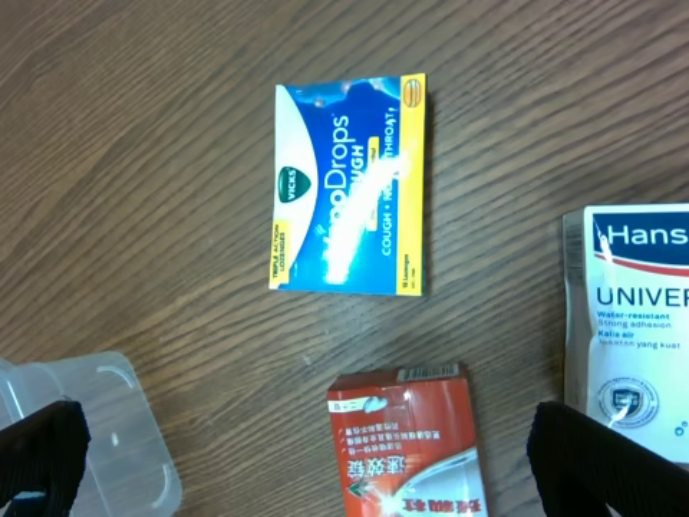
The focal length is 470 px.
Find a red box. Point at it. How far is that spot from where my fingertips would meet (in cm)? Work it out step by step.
Where the fingertips would meet: pixel (300, 427), depth: about 9.5 cm
Red box: pixel (402, 424), depth: about 22.7 cm
Forward = object depth - fingertip depth = 22.7 - 9.5 = 13.2 cm
Right of the fingertips: about 4.9 cm
Down from the fingertips: about 4.7 cm
Straight-line distance = sqrt(forward^2 + right^2 + down^2) = sqrt(13.2^2 + 4.9^2 + 4.7^2) = 14.8 cm
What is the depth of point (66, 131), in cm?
33.7
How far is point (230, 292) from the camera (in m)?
0.293
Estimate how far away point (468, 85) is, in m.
0.251
